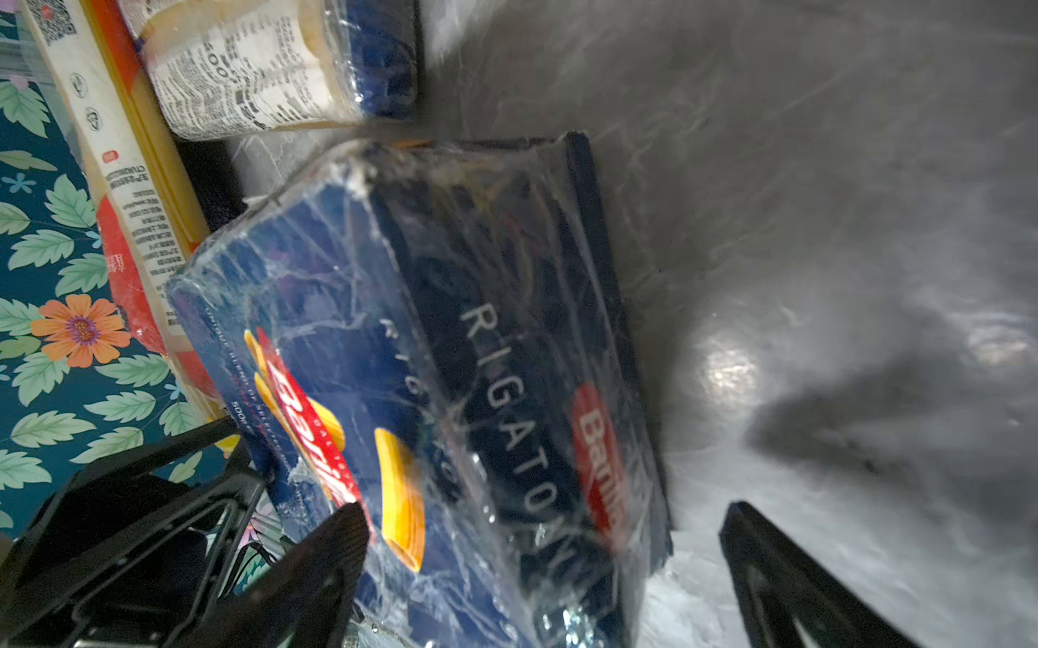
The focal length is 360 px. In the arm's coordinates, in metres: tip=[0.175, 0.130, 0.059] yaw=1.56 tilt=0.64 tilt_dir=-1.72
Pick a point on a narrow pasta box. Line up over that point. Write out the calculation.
Narrow pasta box: pixel (401, 311)
Where the gripper would land: (537, 519)
Gap right in the image: about -0.014 m
Gap up in the image: about 0.058 m
Image right, in the arm's axes = (cos(yaw), sin(yaw)) = (cos(1.56), sin(1.56)) = (0.011, 1.000)
Image up, in the arm's axes = (-sin(yaw), cos(yaw)) = (-1.000, 0.011)
Move = gap right * image right + gap up * image up = -0.014 * (0.011, 1.000) + 0.058 * (-1.000, 0.011) = (-0.058, -0.013) m
New position = tip + move = (0.175, 0.130) + (-0.058, -0.013) = (0.117, 0.117) m
Length of the move = sqrt((-0.058)^2 + (-0.013)^2) = 0.059 m
Lined up already (within 0.02 m)? 0.059 >= 0.02, so no
